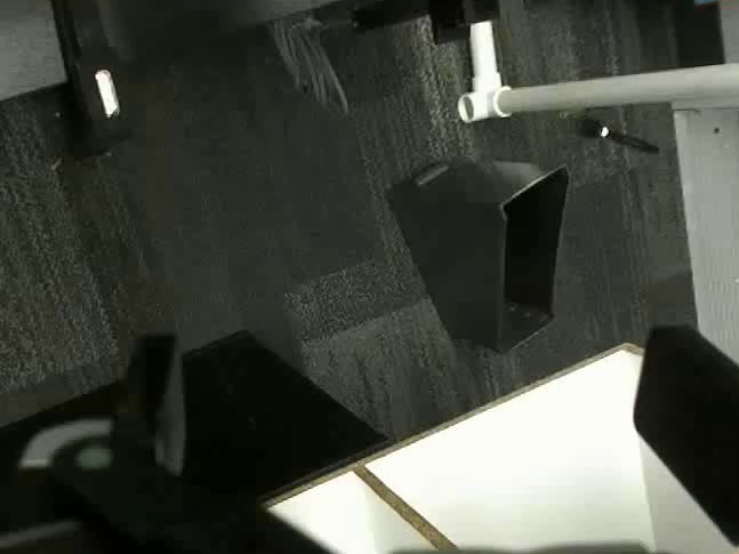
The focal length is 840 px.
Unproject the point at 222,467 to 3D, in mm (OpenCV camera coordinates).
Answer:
(-150, 194, 833)

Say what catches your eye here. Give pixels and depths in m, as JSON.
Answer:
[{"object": "dark bin", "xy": [475, 250], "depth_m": 1.142}]

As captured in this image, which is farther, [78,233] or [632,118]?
[632,118]

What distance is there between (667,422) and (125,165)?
1.032m

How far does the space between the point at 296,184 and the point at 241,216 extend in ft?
0.302

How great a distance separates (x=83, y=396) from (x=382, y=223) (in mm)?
499

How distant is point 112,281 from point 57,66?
0.804 m

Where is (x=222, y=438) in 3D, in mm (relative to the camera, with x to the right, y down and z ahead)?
(-161, 176, 893)

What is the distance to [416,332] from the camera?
1321 millimetres

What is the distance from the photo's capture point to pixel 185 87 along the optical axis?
1117 mm

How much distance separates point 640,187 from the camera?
147.2 cm

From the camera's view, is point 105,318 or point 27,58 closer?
point 27,58

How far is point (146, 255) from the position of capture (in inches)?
44.26

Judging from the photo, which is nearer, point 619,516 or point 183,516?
point 183,516

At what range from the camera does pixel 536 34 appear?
51.58 inches

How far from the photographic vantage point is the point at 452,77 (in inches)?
50.16

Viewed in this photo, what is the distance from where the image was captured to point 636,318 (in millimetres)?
1512

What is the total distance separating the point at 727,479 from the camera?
0.446ft
